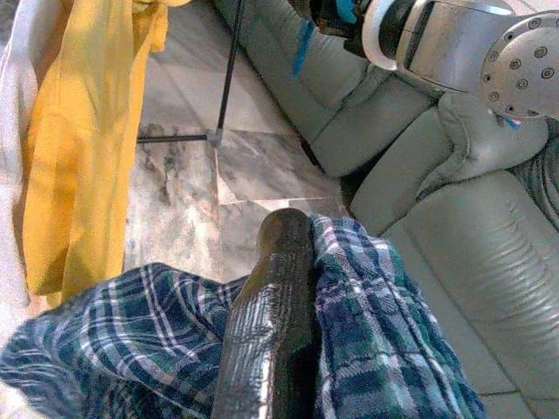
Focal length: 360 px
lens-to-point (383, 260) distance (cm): 7.0
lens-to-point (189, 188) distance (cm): 100.8
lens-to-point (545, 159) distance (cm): 102.6
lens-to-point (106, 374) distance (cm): 10.1
